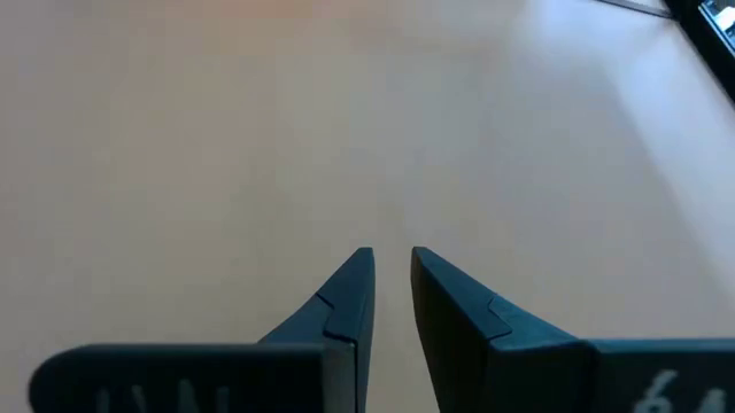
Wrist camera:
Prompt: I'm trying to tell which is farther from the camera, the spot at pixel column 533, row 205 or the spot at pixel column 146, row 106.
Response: the spot at pixel column 533, row 205

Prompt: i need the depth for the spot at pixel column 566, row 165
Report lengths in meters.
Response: 0.241 m

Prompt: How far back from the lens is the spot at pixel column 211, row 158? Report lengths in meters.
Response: 0.166 m

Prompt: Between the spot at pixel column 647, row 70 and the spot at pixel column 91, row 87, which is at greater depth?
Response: the spot at pixel column 647, row 70

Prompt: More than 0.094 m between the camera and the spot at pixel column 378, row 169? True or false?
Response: true

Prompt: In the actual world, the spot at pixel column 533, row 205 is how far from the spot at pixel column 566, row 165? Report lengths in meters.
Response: 0.048 m

